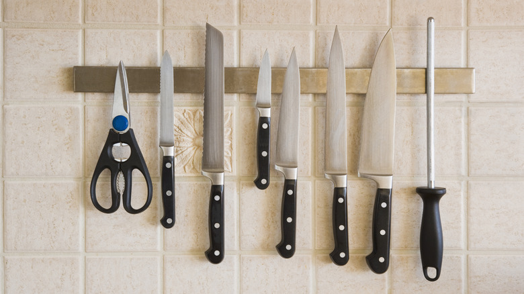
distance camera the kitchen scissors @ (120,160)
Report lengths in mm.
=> The camera is 765 mm from the kitchen scissors @ (120,160).
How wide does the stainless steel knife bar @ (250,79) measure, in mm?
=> Close to 34 mm.
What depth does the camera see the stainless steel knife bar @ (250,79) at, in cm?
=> It's 78.6 cm away.
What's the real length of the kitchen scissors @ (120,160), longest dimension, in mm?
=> Somewhere around 203 mm.
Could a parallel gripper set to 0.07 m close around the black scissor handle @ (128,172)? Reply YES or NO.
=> YES
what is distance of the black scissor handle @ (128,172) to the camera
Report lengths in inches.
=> 30.0 in, roughly.
